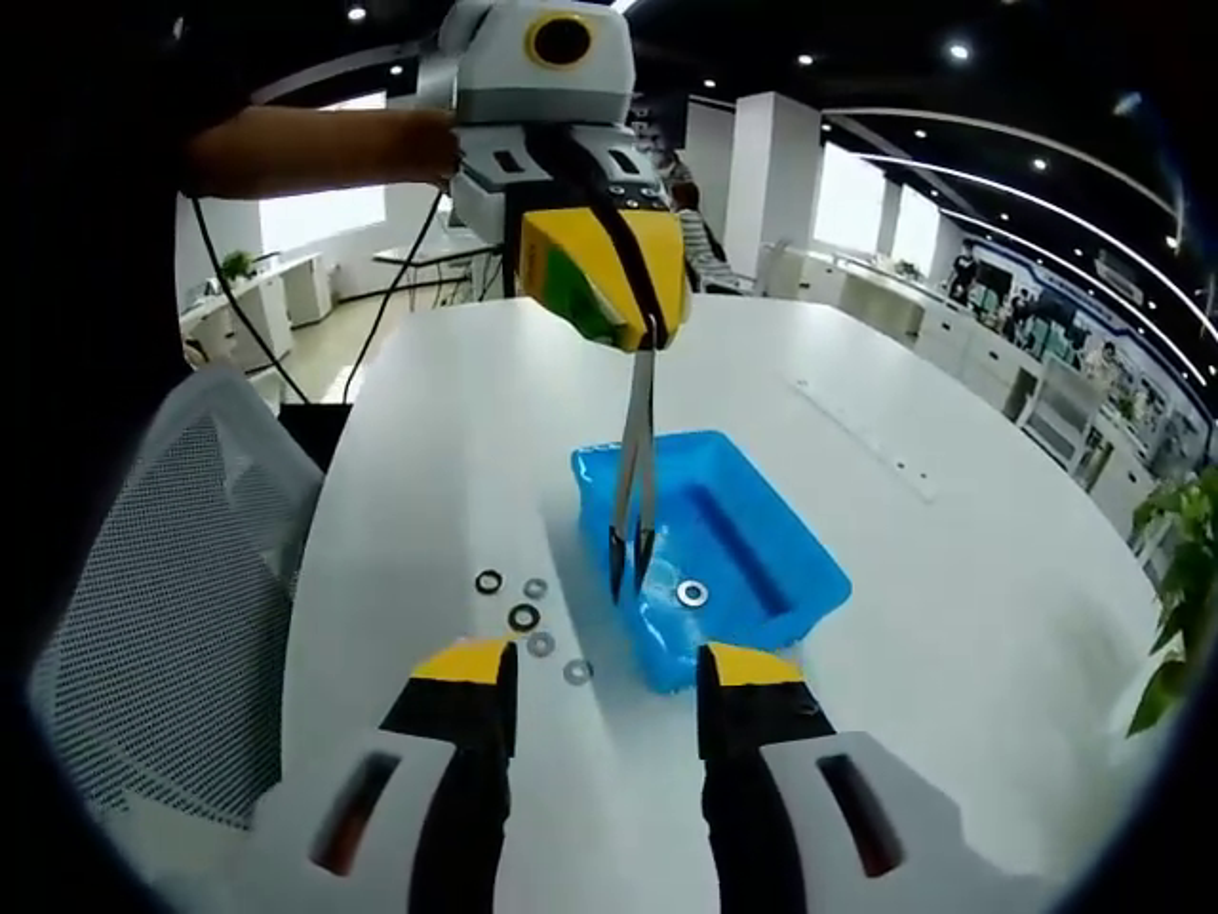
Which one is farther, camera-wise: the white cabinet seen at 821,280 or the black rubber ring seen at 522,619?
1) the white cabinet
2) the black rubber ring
1)

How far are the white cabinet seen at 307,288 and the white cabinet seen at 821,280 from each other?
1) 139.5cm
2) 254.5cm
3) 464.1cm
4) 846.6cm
3)

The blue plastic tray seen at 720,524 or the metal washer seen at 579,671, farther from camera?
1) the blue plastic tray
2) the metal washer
1)

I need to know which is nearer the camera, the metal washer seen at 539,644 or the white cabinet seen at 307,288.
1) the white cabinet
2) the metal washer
2)

